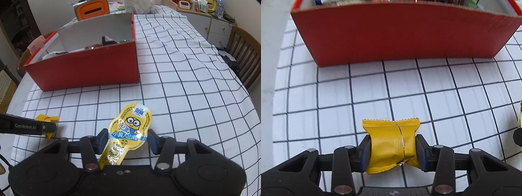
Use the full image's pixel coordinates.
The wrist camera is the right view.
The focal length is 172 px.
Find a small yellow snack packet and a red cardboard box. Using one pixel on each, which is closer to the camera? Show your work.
Small yellow snack packet: pixel (392, 142), depth ≈ 13.9 cm
Red cardboard box: pixel (405, 34), depth ≈ 18.4 cm
Compare the depths: 13.9 < 18.4
Answer: small yellow snack packet
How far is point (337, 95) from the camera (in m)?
0.216
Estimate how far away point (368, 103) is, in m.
0.214
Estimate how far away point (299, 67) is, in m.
0.229
